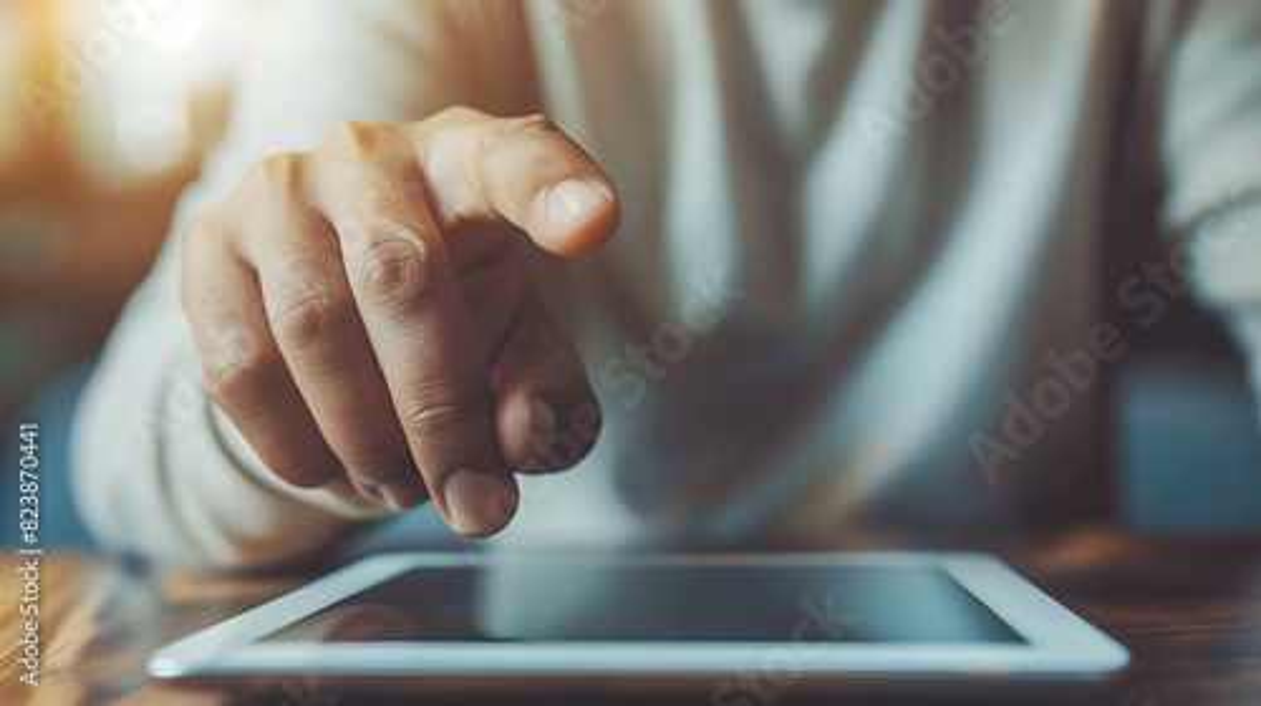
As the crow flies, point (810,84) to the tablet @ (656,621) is 9.0 inches.
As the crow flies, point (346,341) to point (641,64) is 6.8 inches.
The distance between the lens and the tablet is 13.3 inches.
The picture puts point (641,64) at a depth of 19.1 inches.
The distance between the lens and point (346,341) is 14.5 inches.
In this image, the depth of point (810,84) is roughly 19.1 inches.
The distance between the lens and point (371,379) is 14.8 inches.
